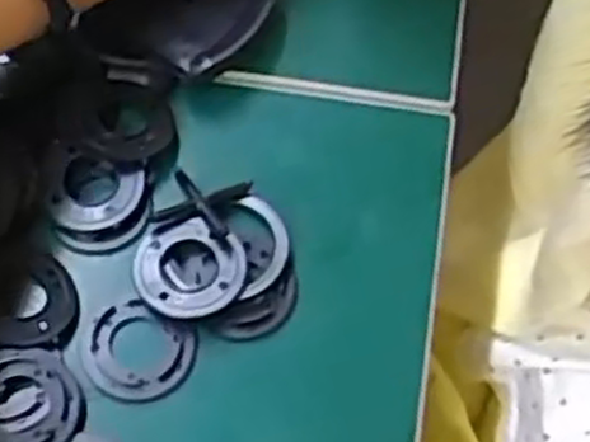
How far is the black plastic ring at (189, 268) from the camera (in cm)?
40.2
